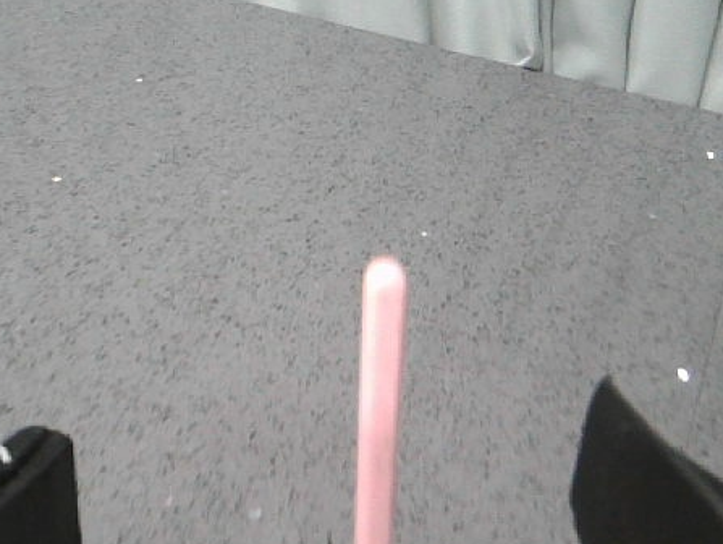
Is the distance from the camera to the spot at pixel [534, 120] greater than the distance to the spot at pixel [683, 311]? Yes.
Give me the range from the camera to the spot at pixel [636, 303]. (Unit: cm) 42.7
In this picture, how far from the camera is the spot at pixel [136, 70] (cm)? 58.1
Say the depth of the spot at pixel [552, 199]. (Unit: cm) 48.5
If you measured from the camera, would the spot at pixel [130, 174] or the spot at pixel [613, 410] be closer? spot at pixel [613, 410]
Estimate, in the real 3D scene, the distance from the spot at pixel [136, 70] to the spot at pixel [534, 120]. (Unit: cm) 28.9
